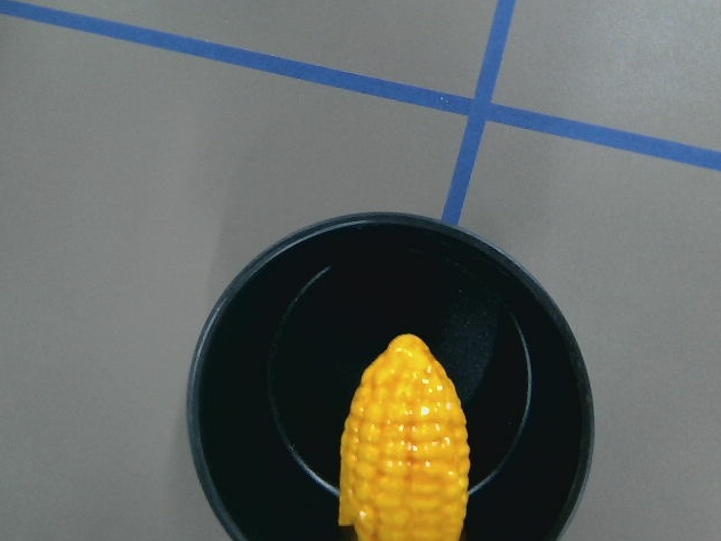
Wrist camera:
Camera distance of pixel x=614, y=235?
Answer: About 29.0 centimetres.
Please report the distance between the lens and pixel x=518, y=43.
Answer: About 29.8 centimetres.
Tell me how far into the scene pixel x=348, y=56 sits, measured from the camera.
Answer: About 31.2 centimetres.
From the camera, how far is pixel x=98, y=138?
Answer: About 33.5 centimetres.
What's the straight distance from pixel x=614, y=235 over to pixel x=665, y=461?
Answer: About 12.6 centimetres.
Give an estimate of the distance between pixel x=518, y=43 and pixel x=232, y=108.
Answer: About 17.3 centimetres.
